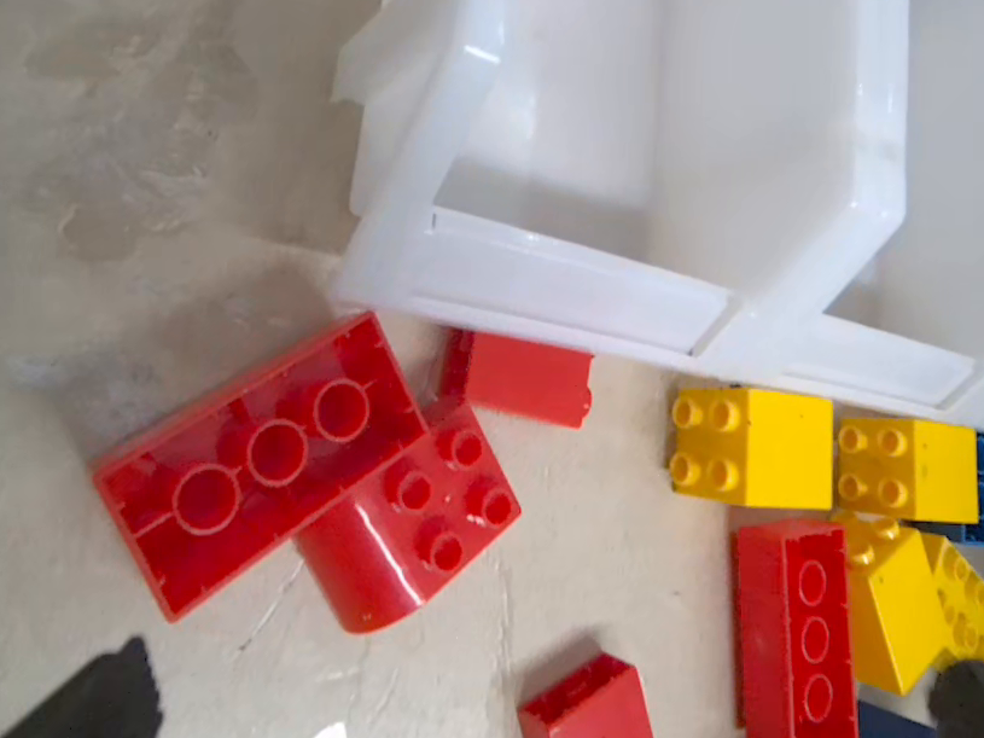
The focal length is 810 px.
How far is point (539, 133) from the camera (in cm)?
24.0
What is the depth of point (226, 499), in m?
0.16
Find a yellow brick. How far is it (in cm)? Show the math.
Location: (751, 435)
Edge pixels: (675, 444), (829, 450)
Apparent span = sqrt((829 - 675)**2 + (450 - 444)**2) = 154 px
True span ~ 4.7 cm
Depth = focal length * true span / apparent span = 810 * 4.7 / 154 = 24.7 cm
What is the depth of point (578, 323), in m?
0.20
